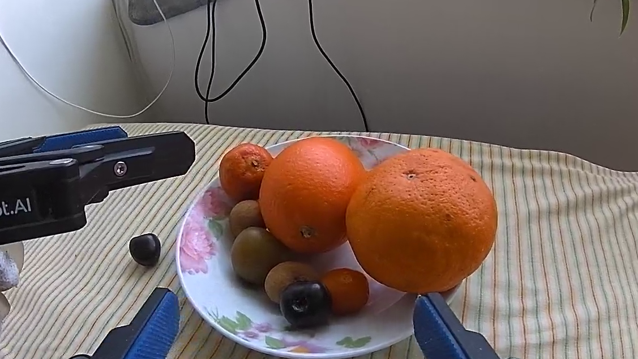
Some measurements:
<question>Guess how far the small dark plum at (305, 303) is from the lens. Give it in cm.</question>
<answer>16.0 centimeters.</answer>
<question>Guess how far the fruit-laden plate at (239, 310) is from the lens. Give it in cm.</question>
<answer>17.6 centimeters.</answer>
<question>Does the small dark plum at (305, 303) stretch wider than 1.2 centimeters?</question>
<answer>Yep.</answer>
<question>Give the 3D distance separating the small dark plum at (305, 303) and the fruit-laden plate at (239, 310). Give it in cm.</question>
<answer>3.9 centimeters.</answer>
